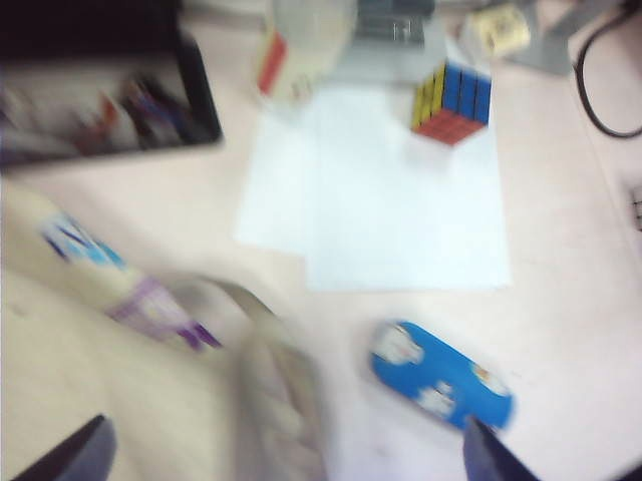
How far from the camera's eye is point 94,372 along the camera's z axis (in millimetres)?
301

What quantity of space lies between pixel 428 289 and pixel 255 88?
261 millimetres

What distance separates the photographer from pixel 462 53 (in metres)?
0.55

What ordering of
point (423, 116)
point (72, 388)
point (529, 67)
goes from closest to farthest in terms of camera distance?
point (72, 388) → point (423, 116) → point (529, 67)

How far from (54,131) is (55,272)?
12.9 centimetres

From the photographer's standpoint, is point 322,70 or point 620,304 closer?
point 322,70

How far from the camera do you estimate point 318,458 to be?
0.36 meters

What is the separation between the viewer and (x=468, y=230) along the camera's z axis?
50.1 centimetres

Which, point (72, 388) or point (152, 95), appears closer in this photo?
point (72, 388)

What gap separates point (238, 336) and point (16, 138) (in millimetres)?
236

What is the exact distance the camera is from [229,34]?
0.45m

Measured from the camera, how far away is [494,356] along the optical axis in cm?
48.1

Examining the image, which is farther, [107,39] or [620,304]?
[620,304]

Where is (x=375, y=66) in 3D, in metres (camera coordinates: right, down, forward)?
(0.050, -0.191, 0.497)

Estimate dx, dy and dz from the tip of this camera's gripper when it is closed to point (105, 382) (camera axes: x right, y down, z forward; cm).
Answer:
(-13.9, 5.5, 20.8)

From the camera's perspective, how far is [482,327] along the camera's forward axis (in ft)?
1.58

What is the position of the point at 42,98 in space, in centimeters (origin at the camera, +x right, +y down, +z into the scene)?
(-23.6, -11.8, 37.5)

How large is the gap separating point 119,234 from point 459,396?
0.33 m

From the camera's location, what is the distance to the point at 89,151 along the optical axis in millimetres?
378

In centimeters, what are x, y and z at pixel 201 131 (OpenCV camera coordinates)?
(-11.7, -10.0, 41.5)

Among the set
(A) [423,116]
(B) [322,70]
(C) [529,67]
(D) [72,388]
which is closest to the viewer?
(D) [72,388]

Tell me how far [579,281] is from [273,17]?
45.1 centimetres

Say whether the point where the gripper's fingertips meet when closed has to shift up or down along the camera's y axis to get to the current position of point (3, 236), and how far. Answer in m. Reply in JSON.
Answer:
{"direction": "up", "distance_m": 0.041}

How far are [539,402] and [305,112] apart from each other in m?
0.39

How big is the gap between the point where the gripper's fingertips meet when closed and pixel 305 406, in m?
0.30

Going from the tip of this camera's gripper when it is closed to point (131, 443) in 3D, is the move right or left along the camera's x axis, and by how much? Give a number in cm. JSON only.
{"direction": "left", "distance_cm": 12.2}

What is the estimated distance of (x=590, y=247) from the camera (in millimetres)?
565
